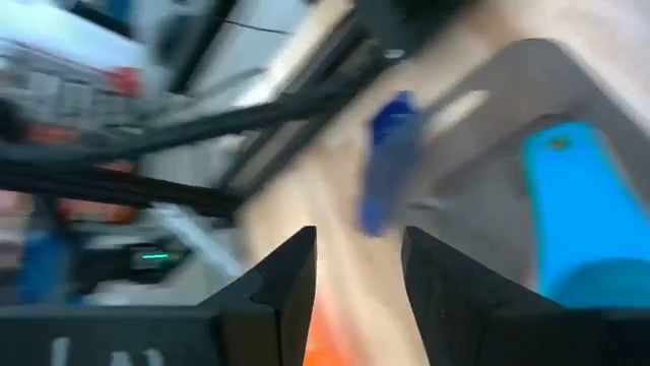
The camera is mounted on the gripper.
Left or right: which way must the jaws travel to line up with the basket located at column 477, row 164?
Right.

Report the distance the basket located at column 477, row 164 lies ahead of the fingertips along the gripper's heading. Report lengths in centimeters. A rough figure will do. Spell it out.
Fifteen centimetres.

